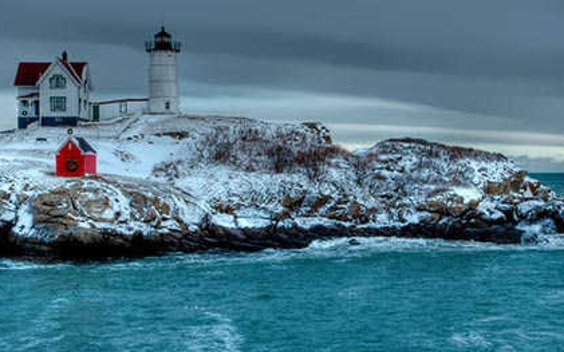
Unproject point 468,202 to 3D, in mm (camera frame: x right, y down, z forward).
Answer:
(15512, 2216, 58469)

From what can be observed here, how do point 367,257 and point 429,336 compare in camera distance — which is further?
point 367,257

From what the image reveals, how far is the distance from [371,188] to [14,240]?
30059mm

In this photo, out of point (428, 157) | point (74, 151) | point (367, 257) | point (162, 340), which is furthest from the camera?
point (428, 157)

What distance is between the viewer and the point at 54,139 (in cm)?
7636

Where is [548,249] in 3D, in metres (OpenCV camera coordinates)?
(19.09, 5.26, 49.50)

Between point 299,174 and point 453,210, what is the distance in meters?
15.4

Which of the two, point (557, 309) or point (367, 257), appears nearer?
point (557, 309)

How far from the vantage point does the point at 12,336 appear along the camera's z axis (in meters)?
28.0

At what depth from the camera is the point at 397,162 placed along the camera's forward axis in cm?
6853

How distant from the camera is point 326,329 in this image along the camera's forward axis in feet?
92.0

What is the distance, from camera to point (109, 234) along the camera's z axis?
48.9m

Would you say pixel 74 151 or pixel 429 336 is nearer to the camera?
pixel 429 336

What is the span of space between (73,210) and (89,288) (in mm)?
13387

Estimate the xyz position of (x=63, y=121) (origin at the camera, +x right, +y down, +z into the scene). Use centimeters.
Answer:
(-2405, -602, 8359)

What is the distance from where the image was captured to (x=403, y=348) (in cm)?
2520

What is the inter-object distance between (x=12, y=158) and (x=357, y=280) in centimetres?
3734

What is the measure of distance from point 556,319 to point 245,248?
2712 cm

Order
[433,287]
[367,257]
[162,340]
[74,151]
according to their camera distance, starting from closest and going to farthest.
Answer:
1. [162,340]
2. [433,287]
3. [367,257]
4. [74,151]

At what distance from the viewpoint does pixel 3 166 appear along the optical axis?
191 feet

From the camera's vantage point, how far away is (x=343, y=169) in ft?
224

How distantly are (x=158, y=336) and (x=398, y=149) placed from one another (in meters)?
48.6

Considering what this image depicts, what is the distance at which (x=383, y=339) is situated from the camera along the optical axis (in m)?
26.6
